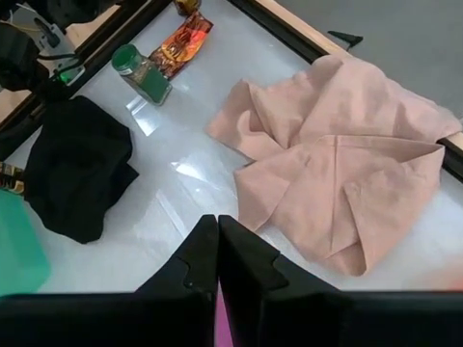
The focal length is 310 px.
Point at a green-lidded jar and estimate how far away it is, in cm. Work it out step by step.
Position in the image: (138, 70)
Edges: (117, 49), (165, 98)
Size in pixels = √((165 - 117)² + (98 - 49)²) = 69 px
Real size ≈ 10.9 cm
Distance from the camera = focal length · real size / size in pixels = 310 · 10.9 / 69 = 49.0 cm
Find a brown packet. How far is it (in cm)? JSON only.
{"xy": [178, 48], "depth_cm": 54.6}
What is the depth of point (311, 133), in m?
0.40
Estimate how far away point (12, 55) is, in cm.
49.5
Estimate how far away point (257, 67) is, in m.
0.49
